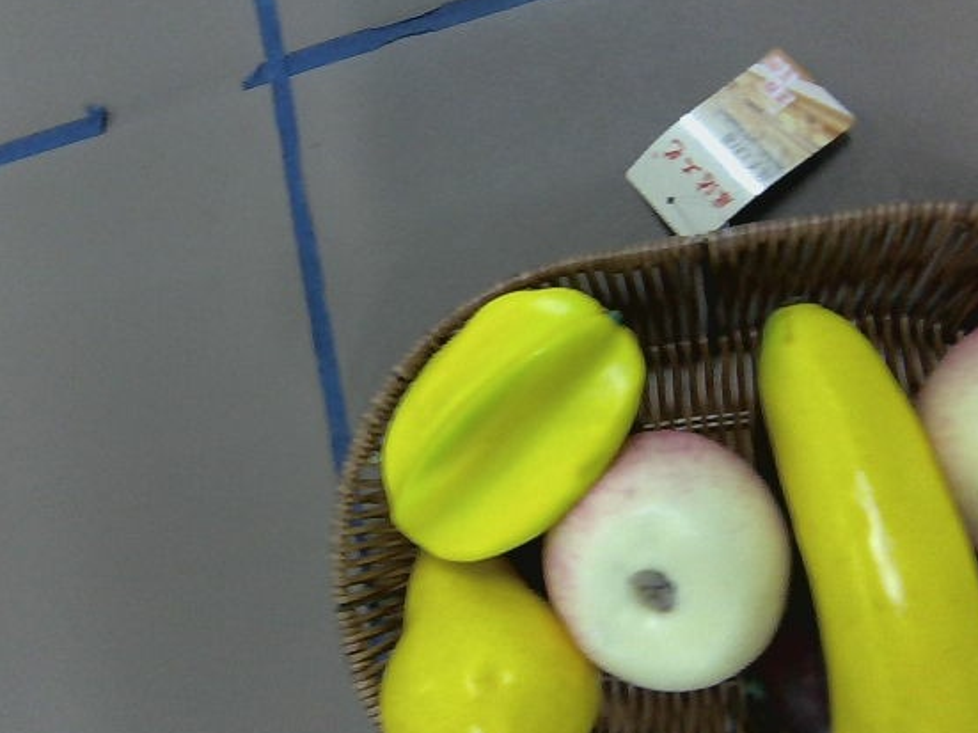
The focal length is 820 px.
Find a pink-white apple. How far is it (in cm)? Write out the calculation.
Position in the image: (666, 568)
Opposite edges: (595, 662), (756, 474)
Size in the image = sqrt((756 - 595)**2 + (662 - 474)**2) = 248 px
Physical size ~ 7.9 cm
Distance from the camera = focal length * physical size / size in the image = 820 * 7.9 / 248 = 26.1 cm
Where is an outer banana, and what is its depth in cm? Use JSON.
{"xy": [888, 551], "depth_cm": 22.0}
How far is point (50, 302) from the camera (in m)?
0.395
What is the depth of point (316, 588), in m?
0.362
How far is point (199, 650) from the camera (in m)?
0.378
